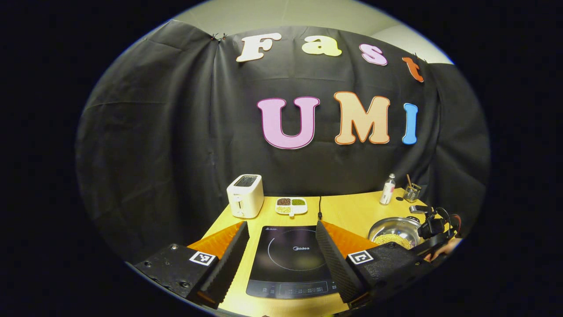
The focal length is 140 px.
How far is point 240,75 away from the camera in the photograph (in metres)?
0.623

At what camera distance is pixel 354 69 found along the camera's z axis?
52.2 centimetres

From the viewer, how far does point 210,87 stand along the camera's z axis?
0.669 metres

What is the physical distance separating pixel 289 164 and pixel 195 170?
530mm

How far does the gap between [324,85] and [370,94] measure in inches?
10.06

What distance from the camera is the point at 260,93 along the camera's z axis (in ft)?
2.086

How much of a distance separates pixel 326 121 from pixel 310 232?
550 millimetres

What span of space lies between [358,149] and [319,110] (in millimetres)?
300

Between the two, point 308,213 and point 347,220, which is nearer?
point 347,220

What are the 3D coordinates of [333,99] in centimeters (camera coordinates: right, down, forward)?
(25.3, -34.0, 59.0)

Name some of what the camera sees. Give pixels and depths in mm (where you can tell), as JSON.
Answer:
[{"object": "little clear bottle", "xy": [387, 189]}, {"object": "white two-slot toaster", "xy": [245, 196], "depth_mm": 524}]

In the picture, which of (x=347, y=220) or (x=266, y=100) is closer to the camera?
(x=347, y=220)

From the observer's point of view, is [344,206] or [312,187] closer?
[344,206]

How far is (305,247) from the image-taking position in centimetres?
34.5

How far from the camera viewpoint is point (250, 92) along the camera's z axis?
643 millimetres

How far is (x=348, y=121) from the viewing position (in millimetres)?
606

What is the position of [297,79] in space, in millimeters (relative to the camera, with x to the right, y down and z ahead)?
(82, -458, 586)

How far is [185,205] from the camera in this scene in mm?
616
